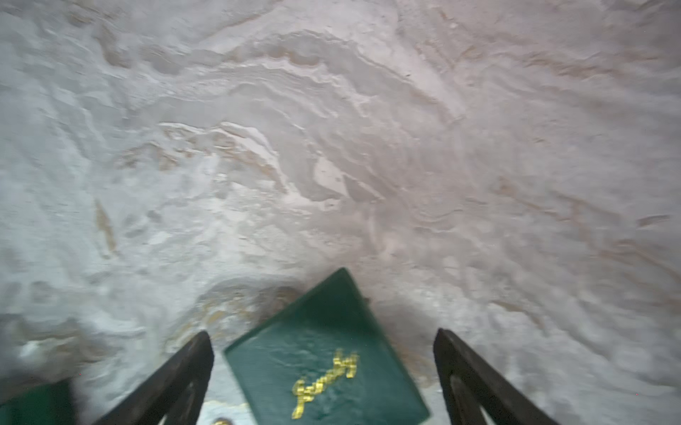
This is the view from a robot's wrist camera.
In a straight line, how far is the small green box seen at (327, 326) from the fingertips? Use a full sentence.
The small green box seen at (327, 326) is located 4.7 cm from the end effector's fingertips.
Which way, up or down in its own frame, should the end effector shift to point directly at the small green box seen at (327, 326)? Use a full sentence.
For pointing at the small green box seen at (327, 326), the required vertical shift in the gripper's frame is down.
